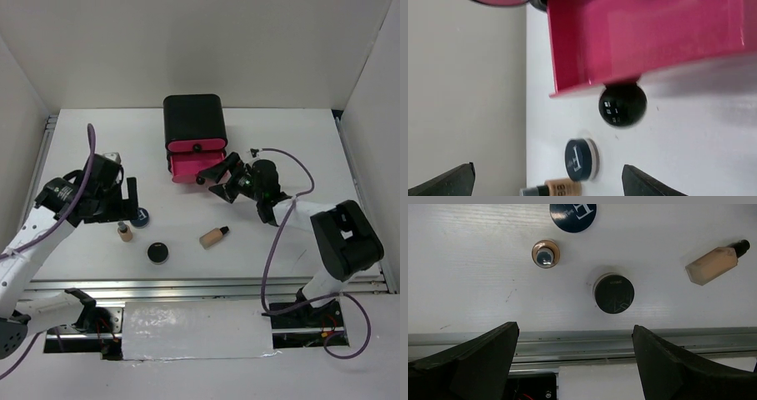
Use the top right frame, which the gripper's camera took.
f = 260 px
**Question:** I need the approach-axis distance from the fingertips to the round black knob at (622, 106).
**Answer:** I'd say 3.4 cm.

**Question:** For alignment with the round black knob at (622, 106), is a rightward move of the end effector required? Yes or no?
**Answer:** yes

